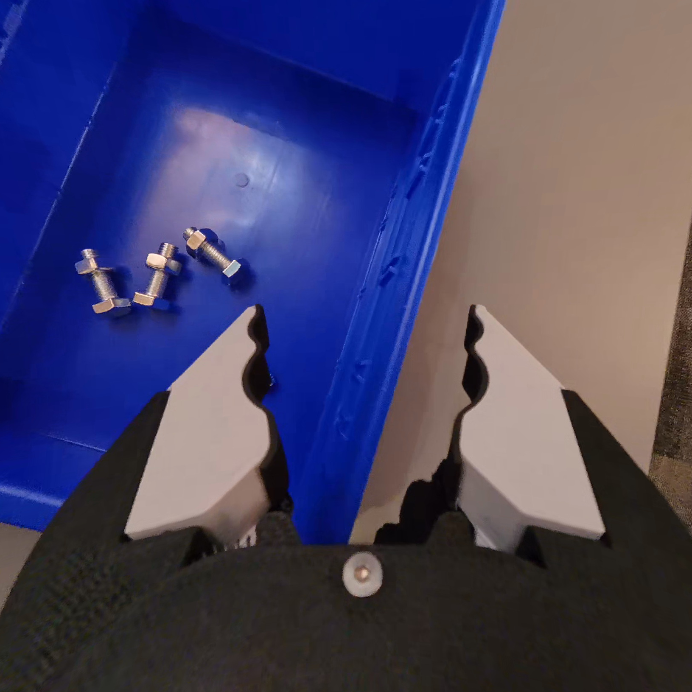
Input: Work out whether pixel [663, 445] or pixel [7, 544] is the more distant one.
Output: pixel [663, 445]
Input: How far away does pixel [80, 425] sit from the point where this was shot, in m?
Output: 0.199
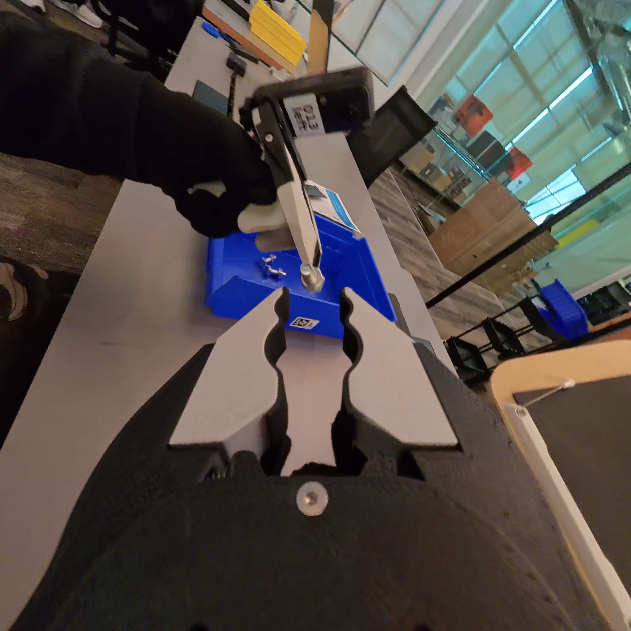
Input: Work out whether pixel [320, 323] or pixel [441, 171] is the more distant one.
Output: pixel [441, 171]
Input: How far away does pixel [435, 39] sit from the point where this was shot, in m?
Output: 3.911
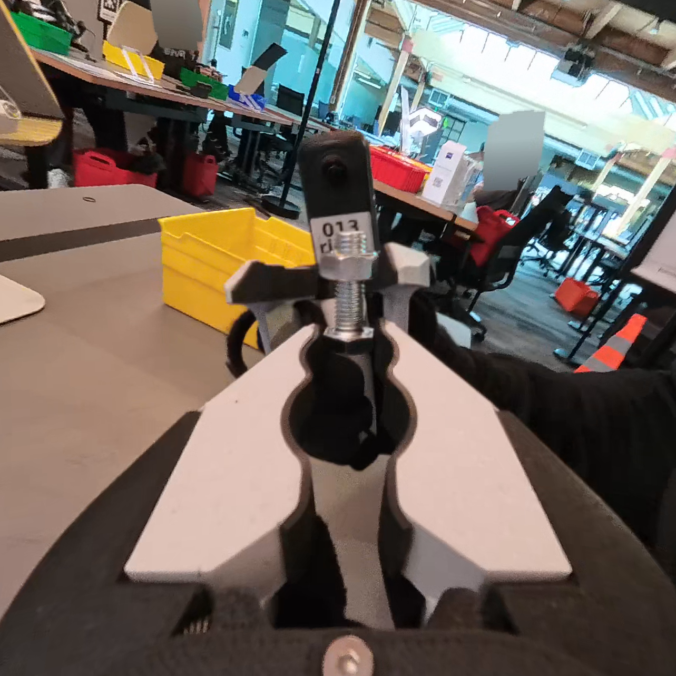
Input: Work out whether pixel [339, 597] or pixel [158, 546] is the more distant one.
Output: pixel [339, 597]
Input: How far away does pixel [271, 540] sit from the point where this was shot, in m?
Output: 0.065
